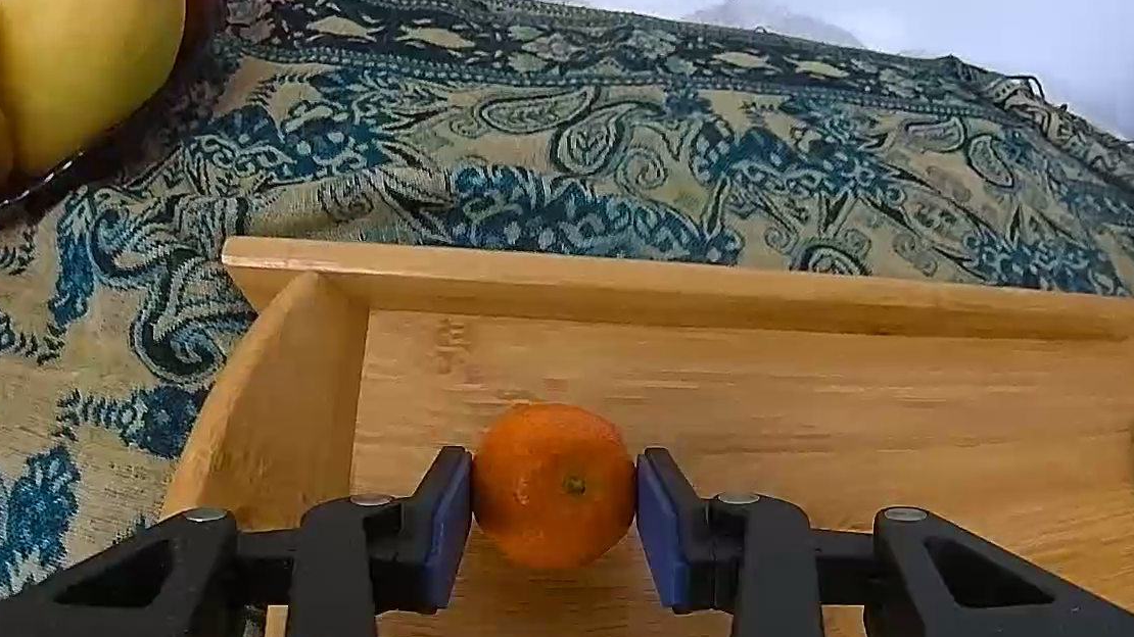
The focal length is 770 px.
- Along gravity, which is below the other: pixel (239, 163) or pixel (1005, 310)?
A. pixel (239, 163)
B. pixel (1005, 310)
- A
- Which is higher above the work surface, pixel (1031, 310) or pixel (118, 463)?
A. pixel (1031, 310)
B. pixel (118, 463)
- A
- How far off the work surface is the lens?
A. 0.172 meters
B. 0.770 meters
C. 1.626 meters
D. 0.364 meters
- A
